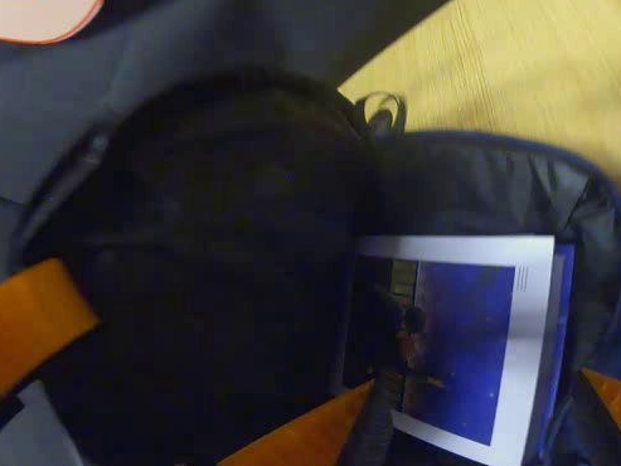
depth reading for the spot at pixel [619, 368]: 6.3 inches.
depth reading for the spot at pixel [376, 27]: 17.7 inches.
depth reading for the spot at pixel [354, 90]: 21.0 inches.
depth reading for the spot at pixel [151, 68]: 18.4 inches.
depth reading for the spot at pixel [319, 420]: 4.9 inches.
depth reading for the spot at pixel [490, 43]: 13.1 inches.
real distance the spot at pixel [354, 90] to the spot at pixel [376, 27]: 4.3 inches.
